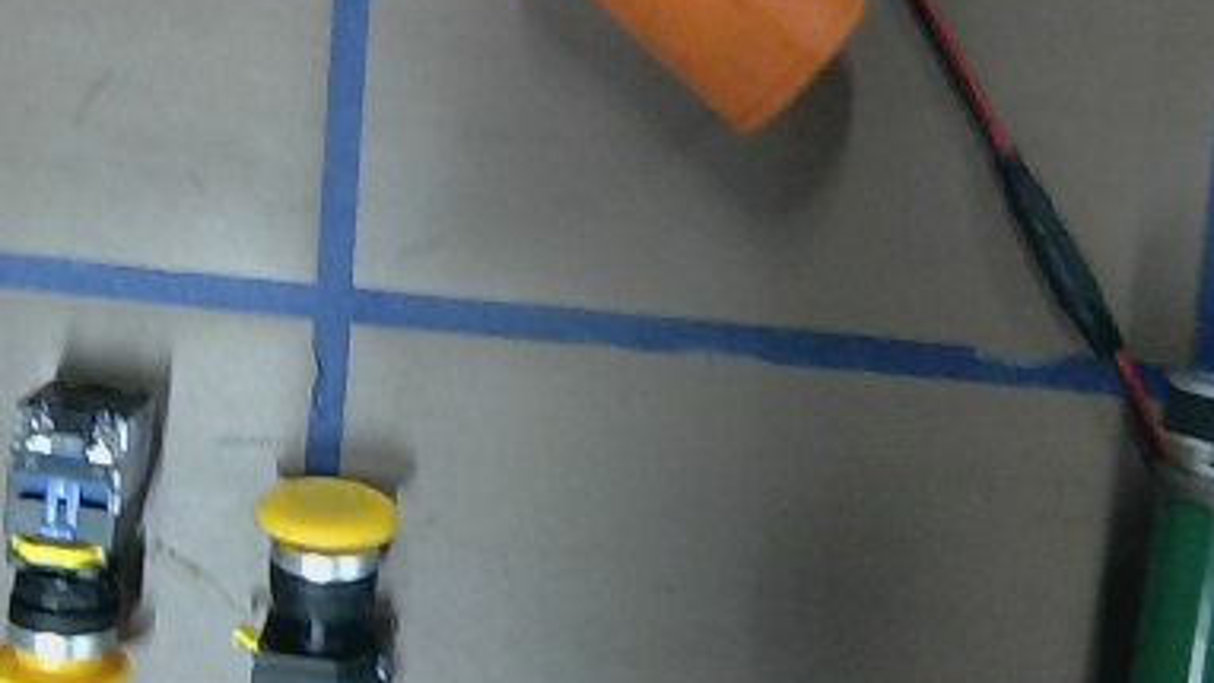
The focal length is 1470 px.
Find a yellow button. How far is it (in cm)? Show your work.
Location: (332, 516)
Endpoints: (259, 516), (395, 516)
Apparent size = 395 - 259 = 136 px
Actual size ≈ 3.6 cm
Distance = focal length * actual size / apparent size = 1470 * 3.6 / 136 = 38.9 cm
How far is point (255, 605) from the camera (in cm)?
41.5
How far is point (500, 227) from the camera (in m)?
0.40
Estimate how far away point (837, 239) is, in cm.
40.1
